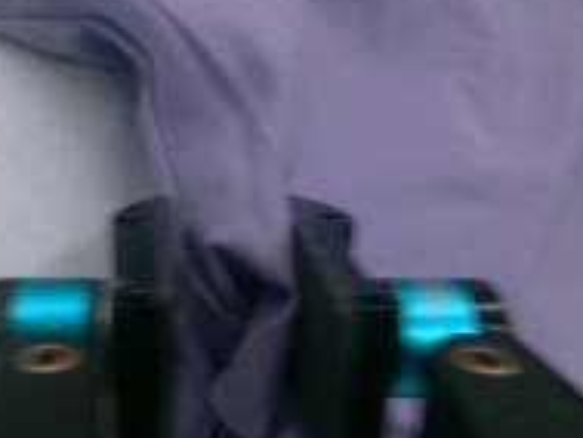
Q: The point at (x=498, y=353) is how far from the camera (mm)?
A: 77mm
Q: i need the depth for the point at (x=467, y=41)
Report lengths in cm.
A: 18cm
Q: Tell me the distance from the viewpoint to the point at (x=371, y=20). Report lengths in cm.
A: 17cm
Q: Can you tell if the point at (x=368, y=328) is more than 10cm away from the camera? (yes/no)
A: No
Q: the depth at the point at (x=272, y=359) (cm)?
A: 9cm
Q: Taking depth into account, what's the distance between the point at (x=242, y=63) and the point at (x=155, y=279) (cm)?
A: 5cm
